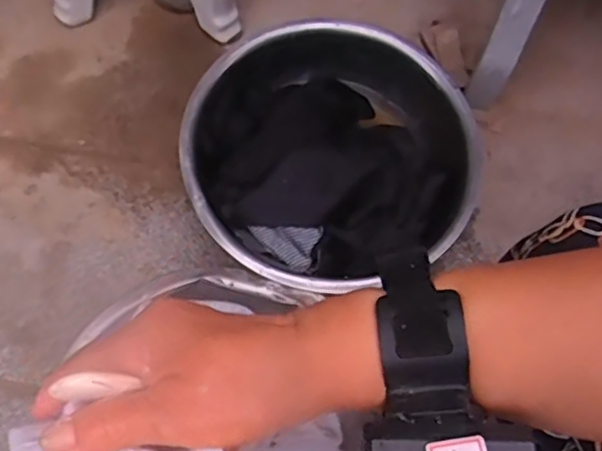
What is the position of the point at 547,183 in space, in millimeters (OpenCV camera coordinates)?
(327, -55, 827)

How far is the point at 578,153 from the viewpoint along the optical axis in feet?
2.762

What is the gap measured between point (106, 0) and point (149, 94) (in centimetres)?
15.8

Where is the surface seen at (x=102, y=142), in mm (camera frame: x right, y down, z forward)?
(-261, -109, 829)

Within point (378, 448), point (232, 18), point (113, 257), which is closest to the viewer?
point (378, 448)

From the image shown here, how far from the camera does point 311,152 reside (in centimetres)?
68.8

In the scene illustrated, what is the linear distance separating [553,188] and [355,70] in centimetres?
30.5

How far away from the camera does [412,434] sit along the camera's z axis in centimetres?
24.7

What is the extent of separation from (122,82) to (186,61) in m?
0.091

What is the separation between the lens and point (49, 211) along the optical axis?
790 mm

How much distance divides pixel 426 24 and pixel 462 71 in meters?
0.092

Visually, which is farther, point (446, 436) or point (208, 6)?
point (208, 6)

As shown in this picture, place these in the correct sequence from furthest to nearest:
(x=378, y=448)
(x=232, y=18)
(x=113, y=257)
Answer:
1. (x=232, y=18)
2. (x=113, y=257)
3. (x=378, y=448)

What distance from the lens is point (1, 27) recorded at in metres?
0.874

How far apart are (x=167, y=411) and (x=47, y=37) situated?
2.522 ft

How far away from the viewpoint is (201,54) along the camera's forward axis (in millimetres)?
880

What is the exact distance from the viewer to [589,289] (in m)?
0.252

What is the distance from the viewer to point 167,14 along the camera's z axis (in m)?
0.887

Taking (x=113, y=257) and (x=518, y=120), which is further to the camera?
(x=518, y=120)

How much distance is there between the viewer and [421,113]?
31.62 inches

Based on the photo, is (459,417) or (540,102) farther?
(540,102)

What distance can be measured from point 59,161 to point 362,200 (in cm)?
41.0

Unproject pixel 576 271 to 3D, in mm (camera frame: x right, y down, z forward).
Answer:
(116, 19, 261)
